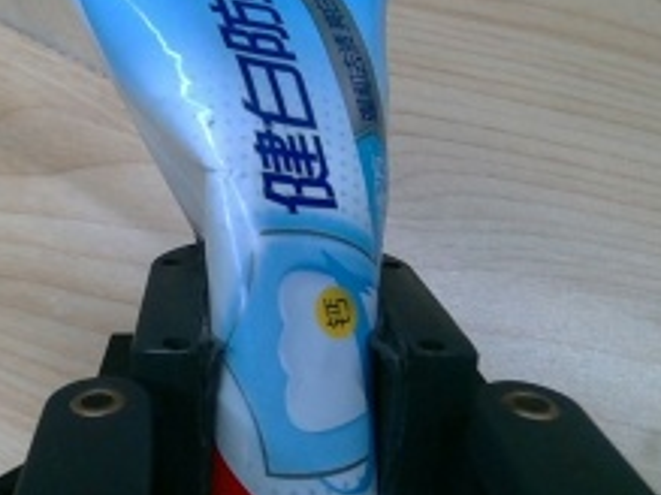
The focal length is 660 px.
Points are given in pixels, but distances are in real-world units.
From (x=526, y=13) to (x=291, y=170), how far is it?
14.0cm

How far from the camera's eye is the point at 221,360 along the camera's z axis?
0.082 m

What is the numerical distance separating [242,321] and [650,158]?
0.139 metres

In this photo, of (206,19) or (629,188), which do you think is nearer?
(206,19)

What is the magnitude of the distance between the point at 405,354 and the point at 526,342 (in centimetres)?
8.9

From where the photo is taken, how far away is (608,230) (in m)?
0.174

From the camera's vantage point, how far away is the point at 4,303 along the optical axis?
0.161m

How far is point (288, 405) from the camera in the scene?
0.264 ft

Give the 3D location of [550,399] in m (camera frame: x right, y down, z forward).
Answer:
(0.025, 0.018, 0.080)

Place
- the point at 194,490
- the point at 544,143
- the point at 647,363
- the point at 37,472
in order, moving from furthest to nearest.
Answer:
the point at 544,143 > the point at 647,363 > the point at 194,490 > the point at 37,472

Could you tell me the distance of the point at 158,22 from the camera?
0.086m

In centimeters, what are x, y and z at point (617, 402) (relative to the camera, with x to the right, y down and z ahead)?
(6.3, 3.5, 15.7)

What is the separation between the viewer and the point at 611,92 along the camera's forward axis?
19.0 centimetres

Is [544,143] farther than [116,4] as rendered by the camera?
Yes

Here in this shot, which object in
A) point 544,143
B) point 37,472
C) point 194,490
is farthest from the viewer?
point 544,143

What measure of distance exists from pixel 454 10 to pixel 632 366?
0.358ft

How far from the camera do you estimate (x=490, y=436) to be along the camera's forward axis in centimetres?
7.4

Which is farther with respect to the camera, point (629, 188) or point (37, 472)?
point (629, 188)

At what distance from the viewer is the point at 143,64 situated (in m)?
0.086

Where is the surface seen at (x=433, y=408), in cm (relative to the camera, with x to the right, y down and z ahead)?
(1.2, 2.0, 8.1)

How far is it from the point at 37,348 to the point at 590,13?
0.582ft

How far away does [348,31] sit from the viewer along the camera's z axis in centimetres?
9.8
